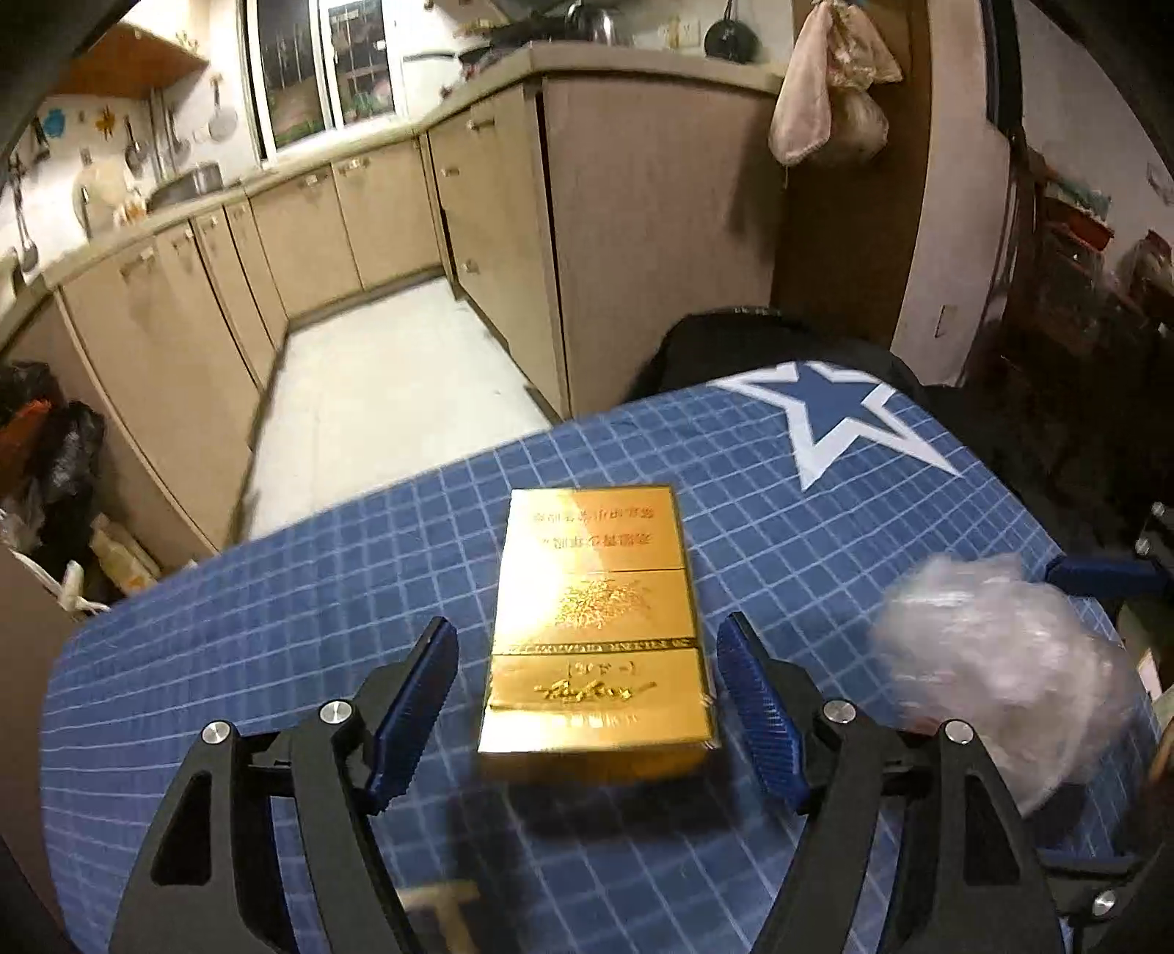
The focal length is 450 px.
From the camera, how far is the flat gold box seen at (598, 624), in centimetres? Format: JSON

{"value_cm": 11.1}

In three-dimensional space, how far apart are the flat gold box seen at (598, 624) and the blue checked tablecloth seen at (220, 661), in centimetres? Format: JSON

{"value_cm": 15.8}

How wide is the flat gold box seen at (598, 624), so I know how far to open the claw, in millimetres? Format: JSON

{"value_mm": 53}

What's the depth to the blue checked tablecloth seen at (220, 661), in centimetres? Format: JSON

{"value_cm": 13.0}

